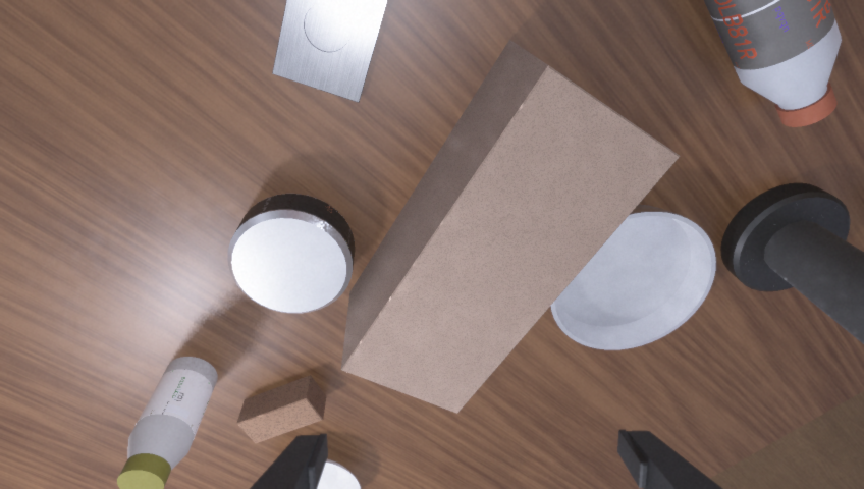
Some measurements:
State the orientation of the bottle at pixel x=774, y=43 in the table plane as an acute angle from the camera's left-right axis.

51 deg

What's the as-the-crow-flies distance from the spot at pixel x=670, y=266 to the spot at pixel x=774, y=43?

18 centimeters

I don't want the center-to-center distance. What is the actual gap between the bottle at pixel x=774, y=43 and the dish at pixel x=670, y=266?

8 centimeters

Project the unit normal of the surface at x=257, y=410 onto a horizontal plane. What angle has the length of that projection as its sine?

89 deg

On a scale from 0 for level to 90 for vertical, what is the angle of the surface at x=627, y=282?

0 deg

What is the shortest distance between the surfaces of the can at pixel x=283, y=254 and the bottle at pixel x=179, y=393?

10 centimeters

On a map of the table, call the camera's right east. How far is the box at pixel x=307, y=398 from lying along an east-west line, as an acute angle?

22 deg

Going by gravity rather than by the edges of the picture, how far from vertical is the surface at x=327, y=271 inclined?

90 deg

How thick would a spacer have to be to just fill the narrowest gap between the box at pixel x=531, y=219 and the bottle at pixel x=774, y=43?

7 centimeters

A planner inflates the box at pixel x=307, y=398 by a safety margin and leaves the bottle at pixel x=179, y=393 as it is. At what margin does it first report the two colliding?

3 centimeters

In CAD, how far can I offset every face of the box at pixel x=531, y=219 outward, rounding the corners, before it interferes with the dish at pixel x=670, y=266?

3 centimeters

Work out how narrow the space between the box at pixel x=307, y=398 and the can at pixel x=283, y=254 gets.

9 centimeters

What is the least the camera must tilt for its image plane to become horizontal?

30 deg

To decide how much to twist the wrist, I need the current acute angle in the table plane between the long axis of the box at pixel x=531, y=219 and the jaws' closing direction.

58 deg

